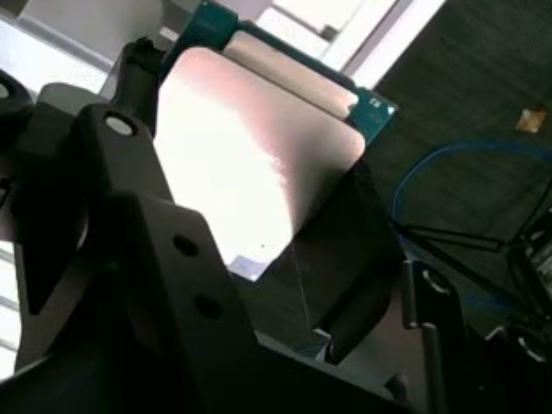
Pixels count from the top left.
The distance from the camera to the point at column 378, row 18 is 37.3 cm.
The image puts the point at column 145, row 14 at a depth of 35.4 cm.
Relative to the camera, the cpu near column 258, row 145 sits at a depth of 15.7 cm.
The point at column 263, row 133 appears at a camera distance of 15.6 cm.
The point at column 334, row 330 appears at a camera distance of 13.8 cm.
